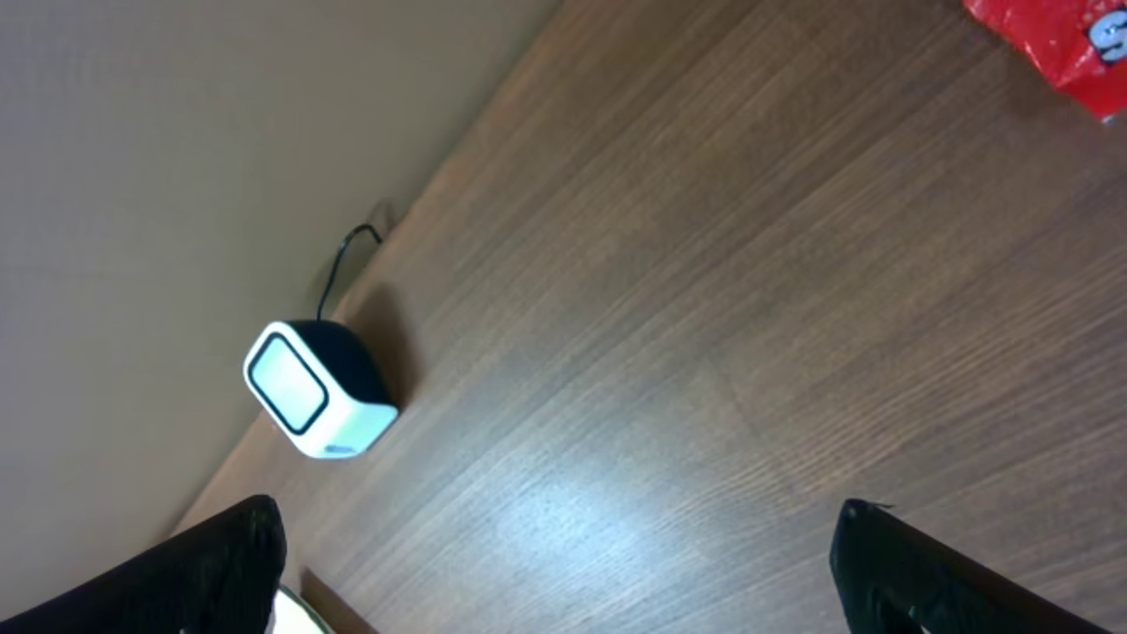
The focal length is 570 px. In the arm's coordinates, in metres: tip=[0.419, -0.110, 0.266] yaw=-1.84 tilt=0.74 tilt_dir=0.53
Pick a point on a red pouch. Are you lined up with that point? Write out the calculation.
Red pouch: at (1066, 32)
Going straight down, the gripper lands at: (827, 404)
Gap right in the image ≈ 0.107 m
Gap up in the image ≈ 0.175 m
Image right, in the arm's axes = (cos(yaw), sin(yaw)) = (cos(-1.84), sin(-1.84)) = (-0.266, -0.964)
Image up, in the arm's axes = (-sin(yaw), cos(yaw)) = (0.964, -0.266)
Move = gap right × image right + gap up × image up = 0.107 × (-0.266, -0.964) + 0.175 × (0.964, -0.266) = (0.140, -0.150) m
New position = tip + move = (0.419, -0.110) + (0.140, -0.150) = (0.559, -0.260) m
Length of the move = √(0.140² + (-0.150)²) = 0.205 m
Lined up (within 0.02 m)? 0.205 ≥ 0.02, so no
